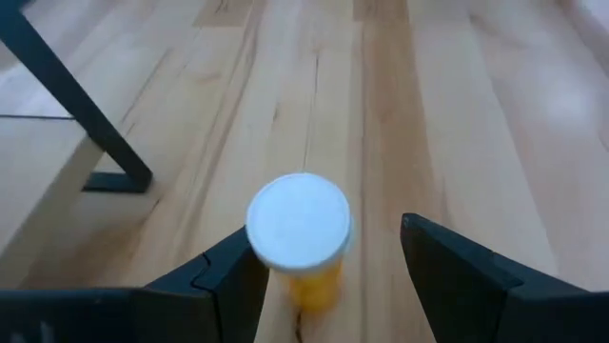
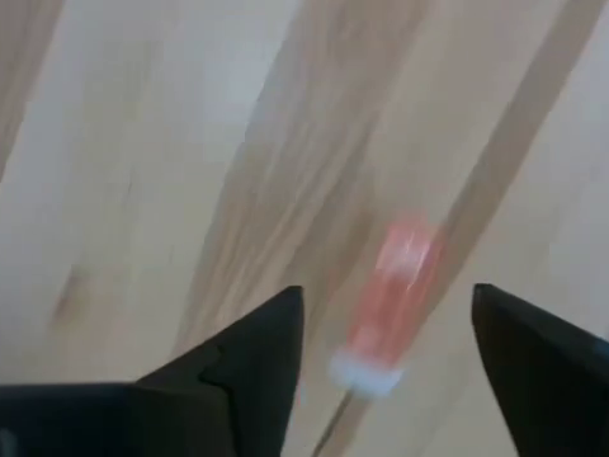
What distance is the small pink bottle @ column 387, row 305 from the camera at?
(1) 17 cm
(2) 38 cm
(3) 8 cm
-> 1
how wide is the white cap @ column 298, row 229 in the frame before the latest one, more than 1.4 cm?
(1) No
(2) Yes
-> 2
